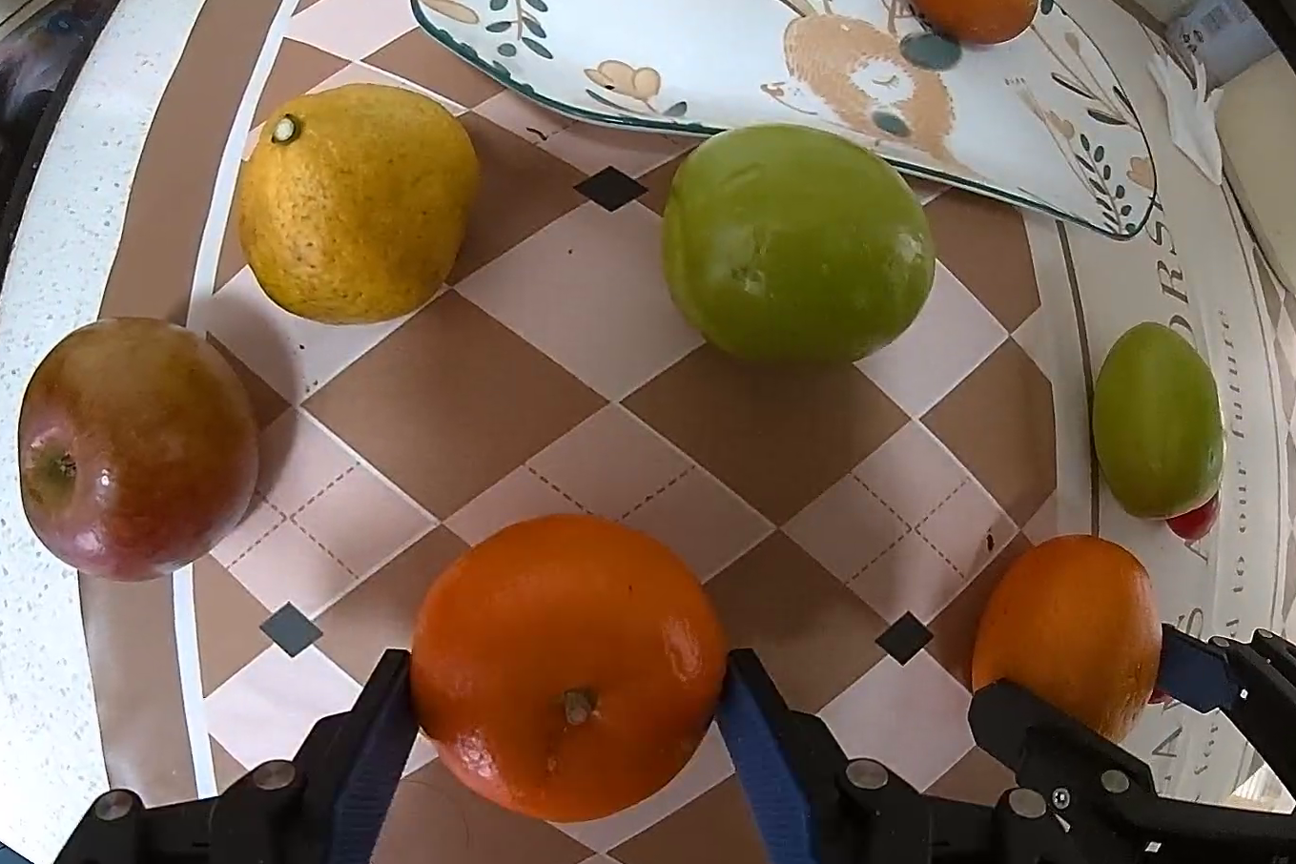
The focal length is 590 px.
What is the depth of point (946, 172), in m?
0.114
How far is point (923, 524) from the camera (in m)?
0.138
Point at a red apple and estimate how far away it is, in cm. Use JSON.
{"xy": [138, 449], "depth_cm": 9.6}
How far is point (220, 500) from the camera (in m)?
0.117
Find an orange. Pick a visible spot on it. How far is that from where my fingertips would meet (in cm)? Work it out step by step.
Where the fingertips would meet: at (564, 656), depth: about 13.1 cm
Orange: at (566, 667), depth: about 9.3 cm
Forward = object depth - fingertip depth = 9.3 - 13.1 = -3.8 cm
Right of the fingertips: about 0.0 cm
Down from the fingertips: about -0.8 cm
Total distance = sqrt(forward^2 + right^2 + down^2) = sqrt((-3.8)^2 + 0.0^2 + (-0.8)^2) = 3.9 cm
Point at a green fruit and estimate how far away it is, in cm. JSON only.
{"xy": [796, 242], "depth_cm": 9.0}
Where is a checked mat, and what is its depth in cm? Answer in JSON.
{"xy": [544, 390], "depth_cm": 14.1}
